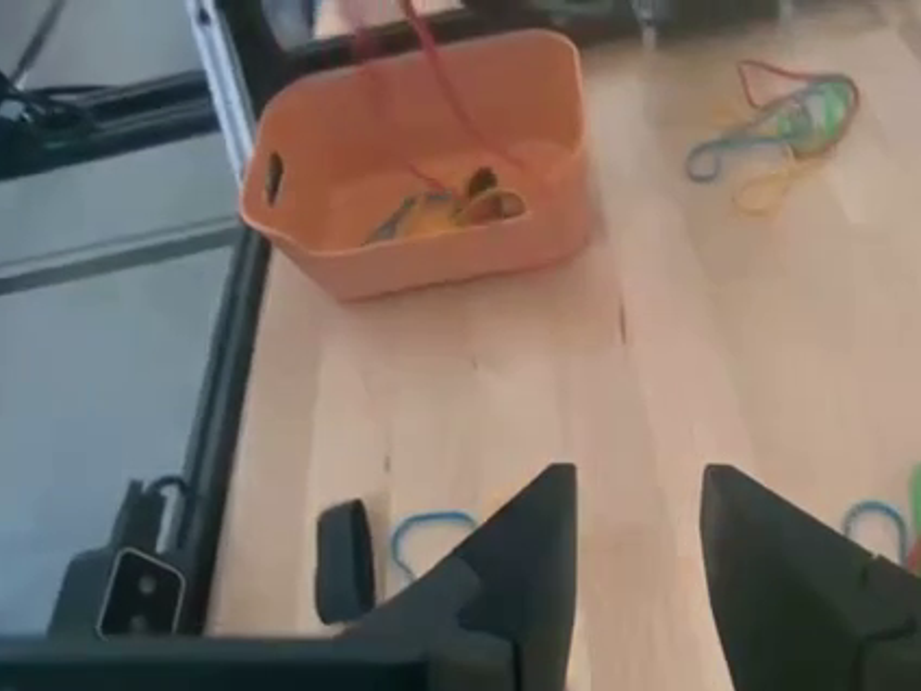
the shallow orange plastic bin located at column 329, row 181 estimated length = 22.5 cm
